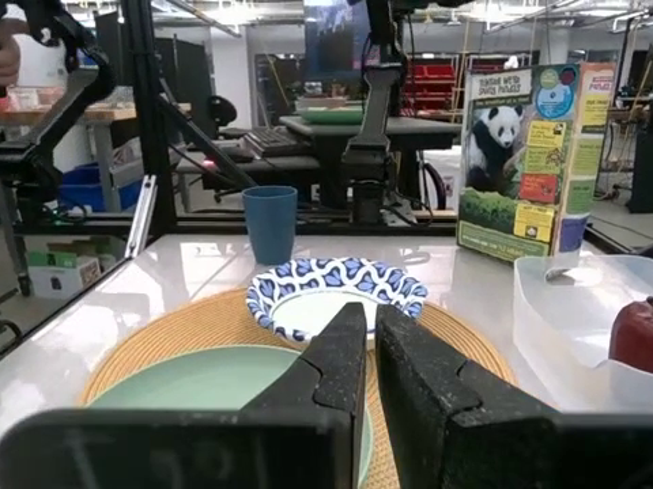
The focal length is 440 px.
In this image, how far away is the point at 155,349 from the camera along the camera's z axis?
0.419m

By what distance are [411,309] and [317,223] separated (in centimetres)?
38.8

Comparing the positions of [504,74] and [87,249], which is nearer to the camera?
[504,74]

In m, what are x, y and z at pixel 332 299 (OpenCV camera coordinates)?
(0.007, 0.061, 0.494)

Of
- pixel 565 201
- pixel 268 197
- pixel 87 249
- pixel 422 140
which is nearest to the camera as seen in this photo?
pixel 565 201

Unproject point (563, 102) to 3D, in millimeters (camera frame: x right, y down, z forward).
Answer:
(261, -156, 482)

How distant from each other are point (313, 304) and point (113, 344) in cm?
20.5

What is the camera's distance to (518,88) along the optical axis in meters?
0.510

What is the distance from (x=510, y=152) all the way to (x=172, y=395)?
46.1 centimetres

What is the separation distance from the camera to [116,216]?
825 mm

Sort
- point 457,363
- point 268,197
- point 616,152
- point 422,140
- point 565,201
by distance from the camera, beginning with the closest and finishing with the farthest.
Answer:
point 457,363
point 565,201
point 268,197
point 422,140
point 616,152

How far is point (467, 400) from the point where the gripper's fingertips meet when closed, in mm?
48

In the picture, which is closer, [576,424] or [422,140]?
[576,424]

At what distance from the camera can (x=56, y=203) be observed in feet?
2.699

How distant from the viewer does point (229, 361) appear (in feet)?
1.183

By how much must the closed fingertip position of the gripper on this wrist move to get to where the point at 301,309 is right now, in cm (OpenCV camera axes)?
(-3.8, 4.9, 36.3)

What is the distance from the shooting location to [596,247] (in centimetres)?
69.7

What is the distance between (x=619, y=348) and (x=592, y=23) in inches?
194.26

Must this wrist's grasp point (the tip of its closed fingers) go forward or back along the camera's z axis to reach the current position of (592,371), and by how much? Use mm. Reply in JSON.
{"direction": "forward", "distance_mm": 194}

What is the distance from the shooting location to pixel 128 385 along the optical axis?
0.312 m

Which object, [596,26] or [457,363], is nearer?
[457,363]

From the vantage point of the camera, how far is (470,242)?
615 millimetres

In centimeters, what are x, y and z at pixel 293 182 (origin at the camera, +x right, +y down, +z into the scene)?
(-8.6, -16.0, 114.8)

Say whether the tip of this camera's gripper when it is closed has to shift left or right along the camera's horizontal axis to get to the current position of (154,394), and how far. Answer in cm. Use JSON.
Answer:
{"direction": "left", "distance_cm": 13.7}

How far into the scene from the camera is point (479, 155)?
572mm

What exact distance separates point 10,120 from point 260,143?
67.20 inches

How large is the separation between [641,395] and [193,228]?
677 mm
